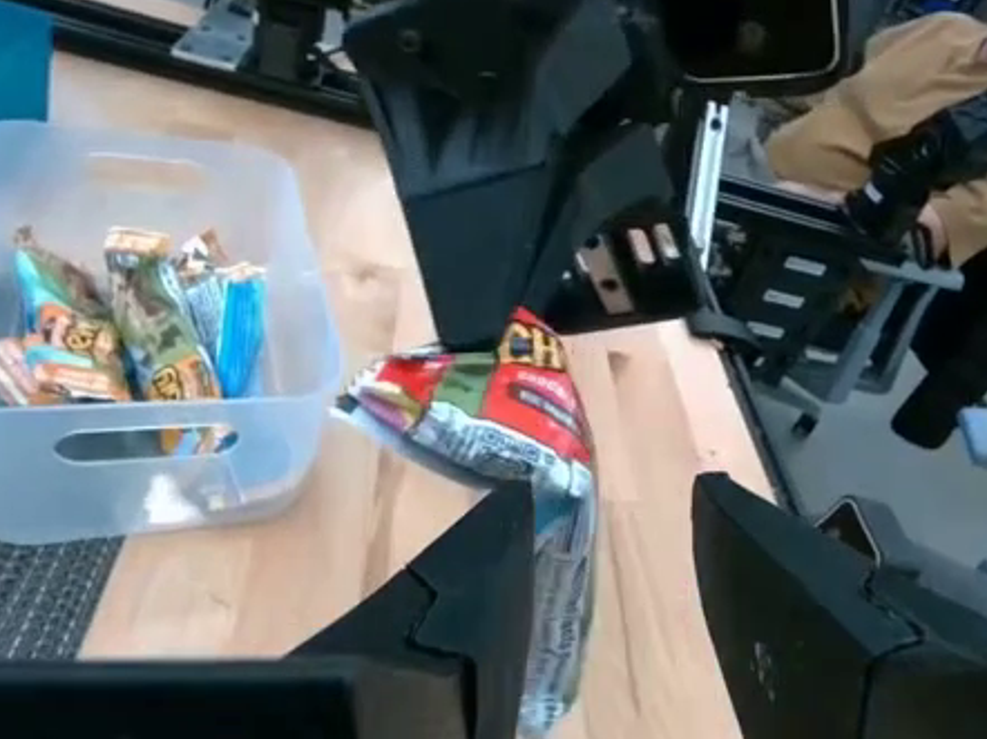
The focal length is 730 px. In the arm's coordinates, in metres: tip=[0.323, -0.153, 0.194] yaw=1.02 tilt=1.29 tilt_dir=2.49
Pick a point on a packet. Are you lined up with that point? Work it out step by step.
Packet: at (170, 362)
Where the gripper would land if lowered straight down: (579, 546)
Gap right in the image ≈ -0.127 m
Gap up in the image ≈ 0.179 m
Image right, in the arm's axes = (cos(yaw), sin(yaw)) = (cos(1.02), sin(1.02)) = (0.523, 0.852)
Image up, in the arm's axes = (-sin(yaw), cos(yaw)) = (-0.852, 0.523)
Move = gap right · image right + gap up · image up = -0.127 · (0.523, 0.852) + 0.179 · (-0.852, 0.523) = (-0.219, -0.015) m
Target = tip + move = (0.323, -0.153) + (-0.219, -0.015) = (0.104, -0.168) m
Distance to move = √((-0.219)² + (-0.015)²) = 0.220 m
Lined up (within 0.02 m)? 0.220 ≥ 0.02, so no
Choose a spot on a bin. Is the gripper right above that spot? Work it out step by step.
Bin: at (56, 483)
Where the gripper would land if lowered straight down: (579, 546)
Gap right in the image ≈ -0.136 m
Gap up in the image ≈ 0.102 m
Image right, in the arm's axes = (cos(yaw), sin(yaw)) = (cos(1.02), sin(1.02)) = (0.523, 0.852)
Image up, in the arm's axes = (-sin(yaw), cos(yaw)) = (-0.852, 0.523)
Move = gap right · image right + gap up · image up = -0.136 · (0.523, 0.852) + 0.102 · (-0.852, 0.523) = (-0.158, -0.063) m
Target = tip + move = (0.323, -0.153) + (-0.158, -0.063) = (0.165, -0.216) m
Distance to move = √((-0.158)² + (-0.063)²) = 0.170 m
Lined up (within 0.02 m)? 0.170 ≥ 0.02, so no
